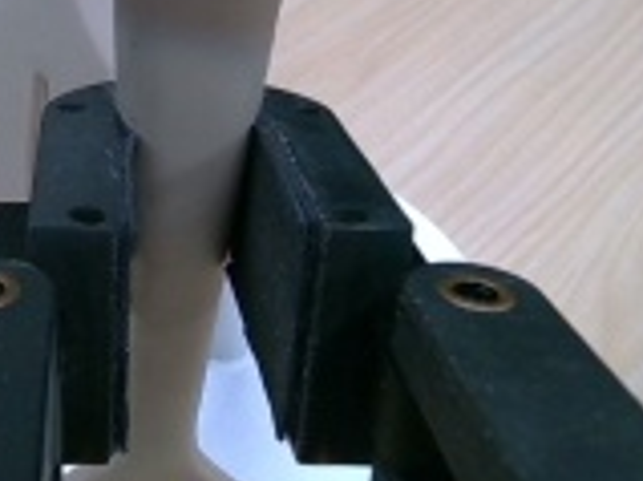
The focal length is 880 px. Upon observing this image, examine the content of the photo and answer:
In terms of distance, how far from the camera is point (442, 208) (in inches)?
16.30

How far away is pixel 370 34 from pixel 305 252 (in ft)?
1.385

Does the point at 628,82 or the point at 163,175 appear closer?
the point at 163,175

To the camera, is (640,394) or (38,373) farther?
(640,394)

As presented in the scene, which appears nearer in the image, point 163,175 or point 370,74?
point 163,175

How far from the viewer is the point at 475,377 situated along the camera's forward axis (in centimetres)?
6.9

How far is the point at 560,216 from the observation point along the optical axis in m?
0.416

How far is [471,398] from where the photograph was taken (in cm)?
6.8

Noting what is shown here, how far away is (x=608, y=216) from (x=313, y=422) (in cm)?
35.1

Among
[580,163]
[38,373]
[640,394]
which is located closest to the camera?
[38,373]

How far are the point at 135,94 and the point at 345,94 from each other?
14.56 inches

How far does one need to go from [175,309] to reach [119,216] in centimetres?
3.3

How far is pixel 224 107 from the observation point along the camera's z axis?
93mm

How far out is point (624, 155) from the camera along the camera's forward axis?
44.3 centimetres

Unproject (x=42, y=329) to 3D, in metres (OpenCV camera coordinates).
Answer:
(-0.022, 0.007, 0.067)

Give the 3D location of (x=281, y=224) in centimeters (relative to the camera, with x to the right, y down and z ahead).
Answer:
(-0.4, -0.2, 9.0)

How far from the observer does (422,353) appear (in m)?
0.076

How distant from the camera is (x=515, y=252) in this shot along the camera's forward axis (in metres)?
0.401

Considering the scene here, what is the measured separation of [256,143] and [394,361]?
0.097ft

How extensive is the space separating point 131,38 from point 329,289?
0.106ft

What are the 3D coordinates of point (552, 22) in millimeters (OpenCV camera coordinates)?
(121, -119, 503)

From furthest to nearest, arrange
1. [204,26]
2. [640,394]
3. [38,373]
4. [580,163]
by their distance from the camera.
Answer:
1. [580,163]
2. [640,394]
3. [204,26]
4. [38,373]

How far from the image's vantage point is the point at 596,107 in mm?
463
